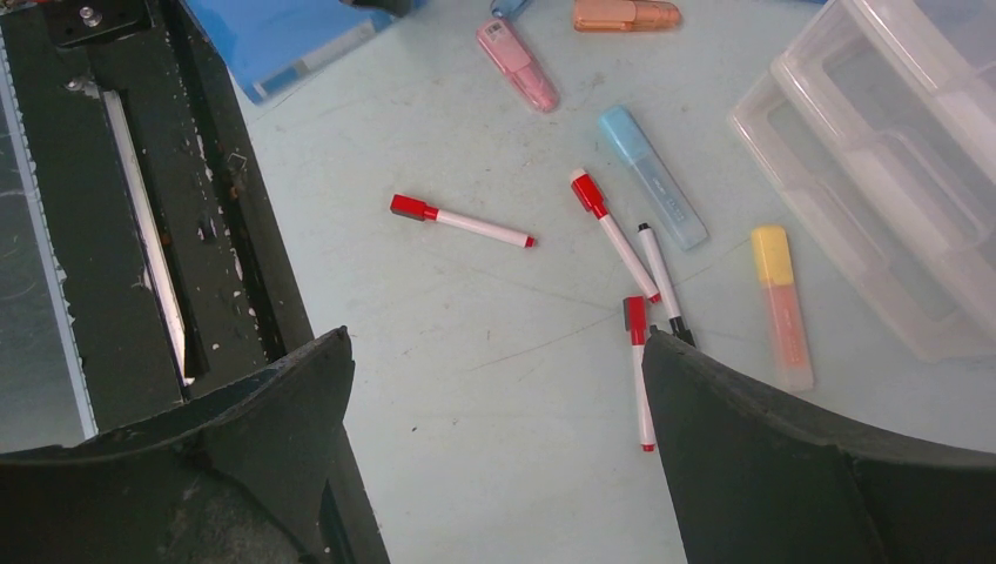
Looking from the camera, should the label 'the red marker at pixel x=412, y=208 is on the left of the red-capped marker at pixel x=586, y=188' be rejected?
No.

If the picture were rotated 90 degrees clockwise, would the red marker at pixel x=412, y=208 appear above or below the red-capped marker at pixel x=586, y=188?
Above.

